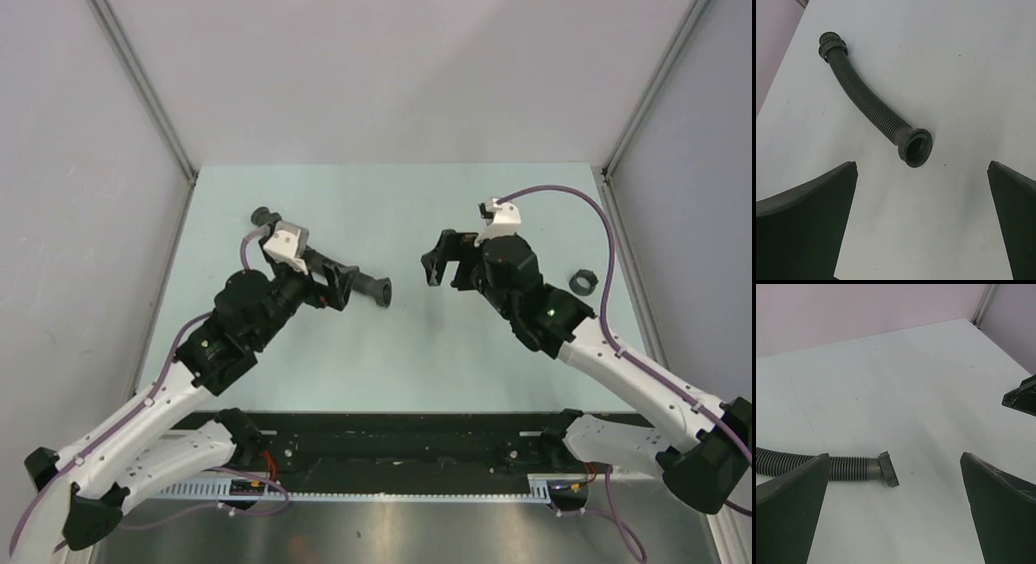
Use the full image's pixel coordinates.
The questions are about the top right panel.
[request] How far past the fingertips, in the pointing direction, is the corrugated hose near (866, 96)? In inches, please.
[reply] ~11.2 in
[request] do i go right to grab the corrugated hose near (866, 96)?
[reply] no
